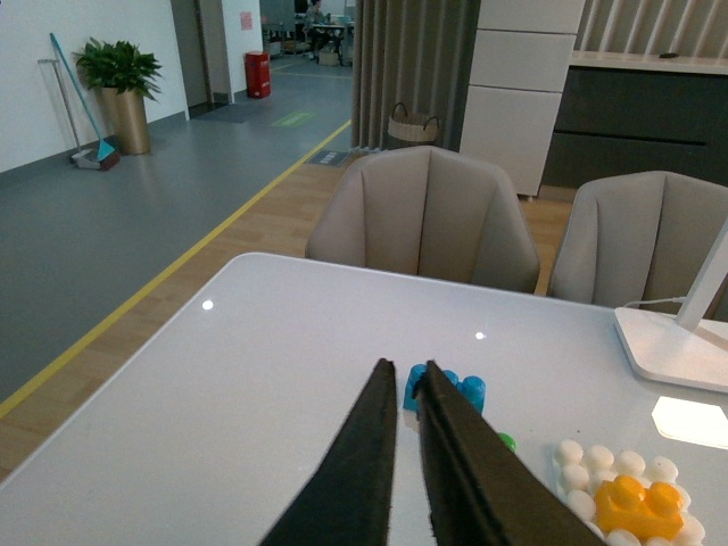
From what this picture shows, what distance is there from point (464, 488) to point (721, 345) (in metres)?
0.82

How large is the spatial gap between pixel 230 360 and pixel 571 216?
698 millimetres

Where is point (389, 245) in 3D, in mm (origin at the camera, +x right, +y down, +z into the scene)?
(58, -72, 970)

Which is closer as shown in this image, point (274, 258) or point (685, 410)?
point (685, 410)

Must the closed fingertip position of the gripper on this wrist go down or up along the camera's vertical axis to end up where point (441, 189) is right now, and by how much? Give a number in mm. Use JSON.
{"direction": "up", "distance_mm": 200}

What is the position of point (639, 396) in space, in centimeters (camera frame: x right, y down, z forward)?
(38.1, 16.1, 61.8)

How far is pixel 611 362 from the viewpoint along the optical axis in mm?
678

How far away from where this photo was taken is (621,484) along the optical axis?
416mm

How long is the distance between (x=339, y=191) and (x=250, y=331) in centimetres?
37.7

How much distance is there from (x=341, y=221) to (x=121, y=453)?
1.927 ft

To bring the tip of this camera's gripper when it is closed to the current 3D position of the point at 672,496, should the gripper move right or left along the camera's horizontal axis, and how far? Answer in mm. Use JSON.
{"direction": "right", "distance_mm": 270}

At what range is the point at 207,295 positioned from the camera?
2.620 feet

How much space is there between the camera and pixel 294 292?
32.16 inches

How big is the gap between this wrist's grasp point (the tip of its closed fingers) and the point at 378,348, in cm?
59.2

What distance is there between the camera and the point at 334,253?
3.138 feet

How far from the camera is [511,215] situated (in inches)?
34.80

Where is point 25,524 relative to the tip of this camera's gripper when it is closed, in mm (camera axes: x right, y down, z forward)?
(-337, 219, 338)

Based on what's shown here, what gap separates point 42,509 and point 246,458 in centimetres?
20.1

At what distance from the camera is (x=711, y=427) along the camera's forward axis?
1.875 feet

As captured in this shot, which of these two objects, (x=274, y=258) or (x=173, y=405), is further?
(x=274, y=258)

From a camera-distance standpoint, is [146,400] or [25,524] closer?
[25,524]

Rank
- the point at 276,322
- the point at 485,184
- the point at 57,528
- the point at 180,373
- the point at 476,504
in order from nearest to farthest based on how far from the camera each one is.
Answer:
the point at 476,504 → the point at 57,528 → the point at 180,373 → the point at 276,322 → the point at 485,184

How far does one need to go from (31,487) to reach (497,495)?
0.58m

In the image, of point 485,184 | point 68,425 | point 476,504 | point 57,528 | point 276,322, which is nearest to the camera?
point 476,504

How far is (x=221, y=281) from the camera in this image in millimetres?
837

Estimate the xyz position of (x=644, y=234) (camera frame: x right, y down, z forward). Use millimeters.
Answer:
(570, -89, 910)

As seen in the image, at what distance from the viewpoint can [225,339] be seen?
0.69 m
